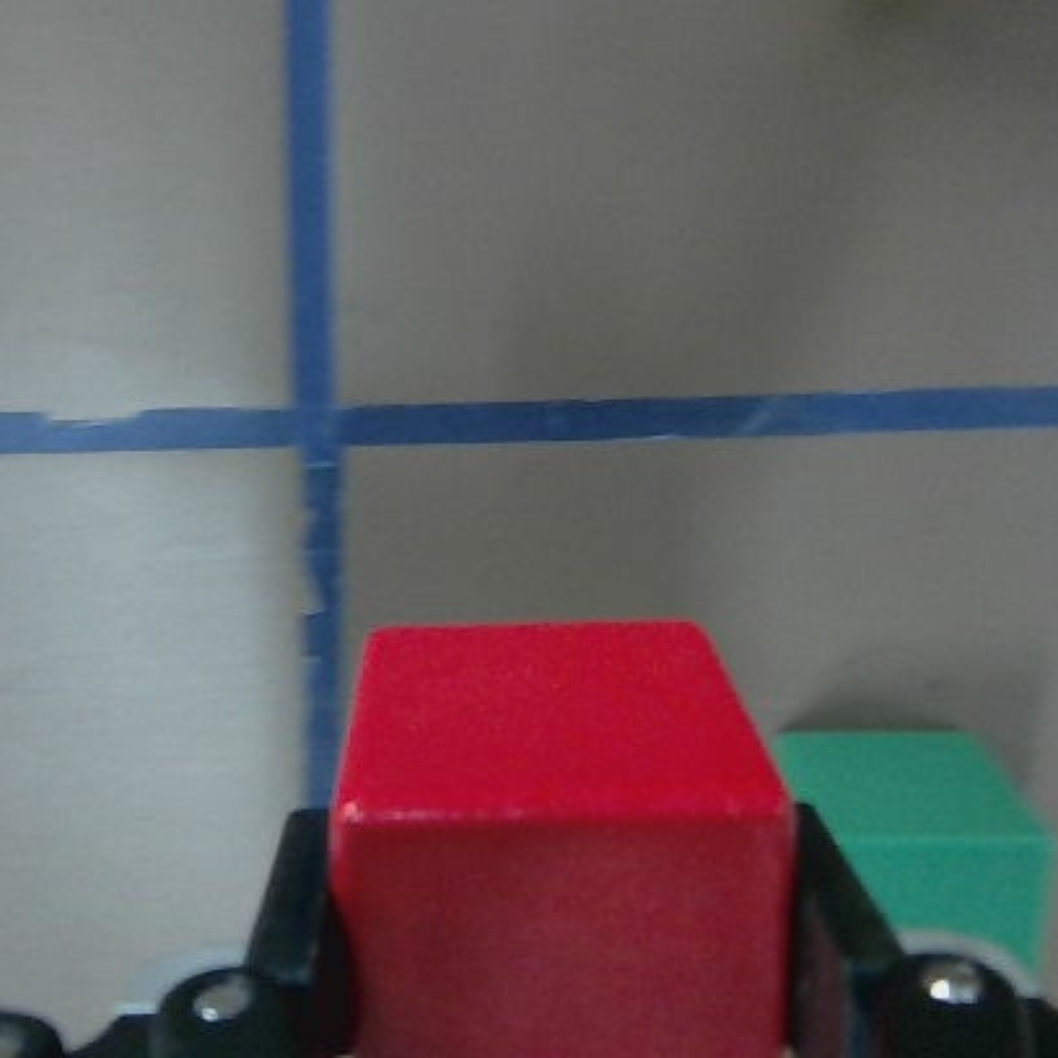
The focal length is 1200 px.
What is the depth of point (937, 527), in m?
0.288
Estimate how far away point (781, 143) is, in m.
0.267
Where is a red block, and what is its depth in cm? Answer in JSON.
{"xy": [564, 810], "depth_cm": 13.2}
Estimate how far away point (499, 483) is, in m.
0.286
